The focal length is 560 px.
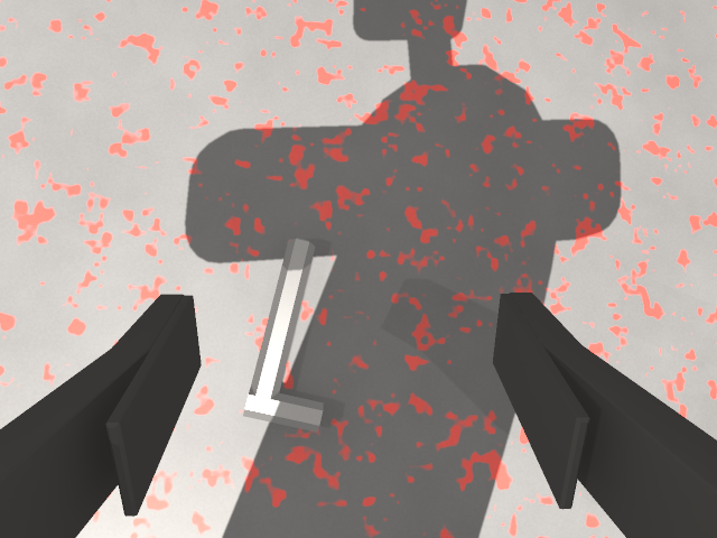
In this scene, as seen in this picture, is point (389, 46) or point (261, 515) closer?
point (261, 515)

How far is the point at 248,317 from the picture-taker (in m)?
0.179

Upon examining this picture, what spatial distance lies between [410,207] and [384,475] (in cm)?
8.9

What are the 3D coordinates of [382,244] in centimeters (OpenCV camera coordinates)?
(0.8, -0.8, 19.1)

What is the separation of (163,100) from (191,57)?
1.9cm

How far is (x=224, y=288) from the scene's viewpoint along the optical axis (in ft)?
0.591

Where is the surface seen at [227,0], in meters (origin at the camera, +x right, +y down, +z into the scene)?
(-0.047, -0.096, 0.200)

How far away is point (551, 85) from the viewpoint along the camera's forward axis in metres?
0.215

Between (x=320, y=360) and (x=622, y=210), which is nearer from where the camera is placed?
(x=320, y=360)

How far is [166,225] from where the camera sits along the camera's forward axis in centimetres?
18.1

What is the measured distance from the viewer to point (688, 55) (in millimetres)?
228

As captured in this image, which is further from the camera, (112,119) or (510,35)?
(510,35)

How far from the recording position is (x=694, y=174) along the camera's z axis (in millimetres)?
217

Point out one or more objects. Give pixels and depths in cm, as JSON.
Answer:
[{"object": "hex key", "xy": [279, 348], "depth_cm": 17.1}]

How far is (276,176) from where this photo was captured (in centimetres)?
19.0

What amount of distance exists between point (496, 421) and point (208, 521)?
0.096 m

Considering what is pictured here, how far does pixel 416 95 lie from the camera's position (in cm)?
20.5

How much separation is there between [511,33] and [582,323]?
114mm
